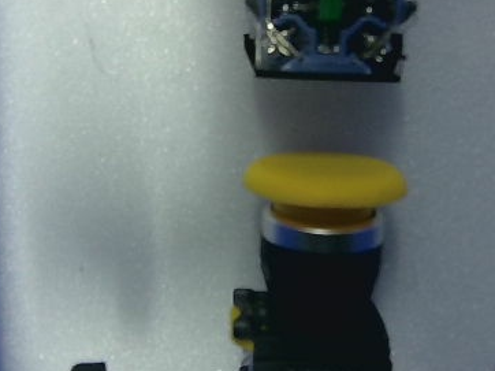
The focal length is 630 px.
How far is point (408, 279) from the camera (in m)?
0.176
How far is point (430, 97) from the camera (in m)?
0.169
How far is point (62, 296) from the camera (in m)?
0.176
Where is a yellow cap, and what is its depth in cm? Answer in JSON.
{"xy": [319, 180], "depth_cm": 14.7}
